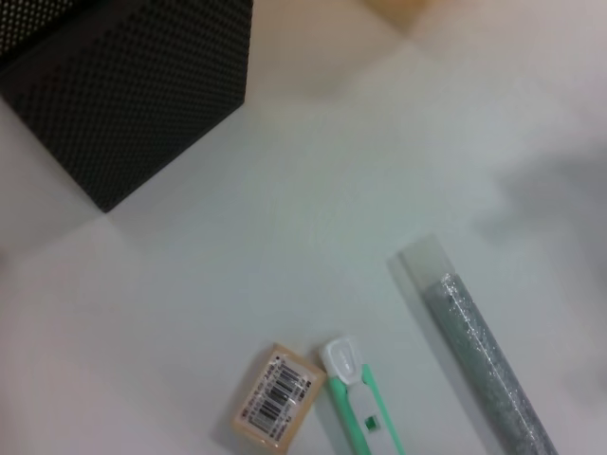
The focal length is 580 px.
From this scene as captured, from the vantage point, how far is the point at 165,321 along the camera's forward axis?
214mm

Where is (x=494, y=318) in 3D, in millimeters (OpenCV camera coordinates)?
(78, 35, 231)

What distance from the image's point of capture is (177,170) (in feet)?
0.74

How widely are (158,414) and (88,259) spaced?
0.06 m

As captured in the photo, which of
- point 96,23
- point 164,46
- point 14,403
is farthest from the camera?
point 14,403

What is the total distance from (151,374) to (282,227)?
73 mm

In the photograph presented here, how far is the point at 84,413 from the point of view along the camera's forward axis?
0.669ft

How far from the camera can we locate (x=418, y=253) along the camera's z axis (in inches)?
9.12

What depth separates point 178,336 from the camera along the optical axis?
21.3 centimetres

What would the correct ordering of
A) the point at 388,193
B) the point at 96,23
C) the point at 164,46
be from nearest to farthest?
the point at 96,23 < the point at 164,46 < the point at 388,193

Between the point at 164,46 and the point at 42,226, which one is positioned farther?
the point at 42,226

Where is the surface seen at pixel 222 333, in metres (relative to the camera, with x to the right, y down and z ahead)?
(-0.028, 0.038, 0.216)

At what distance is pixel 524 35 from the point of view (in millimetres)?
259

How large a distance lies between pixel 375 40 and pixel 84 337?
0.549ft

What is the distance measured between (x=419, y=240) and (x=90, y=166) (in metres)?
0.13

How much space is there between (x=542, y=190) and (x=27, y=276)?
20.5 cm

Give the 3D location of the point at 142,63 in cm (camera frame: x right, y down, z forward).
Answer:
(-3.9, -4.3, 14.8)

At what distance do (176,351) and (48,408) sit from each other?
47 mm

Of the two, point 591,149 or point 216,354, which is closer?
point 216,354

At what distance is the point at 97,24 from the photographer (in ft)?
0.40

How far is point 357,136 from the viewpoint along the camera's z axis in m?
0.24

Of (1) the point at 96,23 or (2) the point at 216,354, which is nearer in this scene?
(1) the point at 96,23

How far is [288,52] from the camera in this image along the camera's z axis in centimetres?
24.2
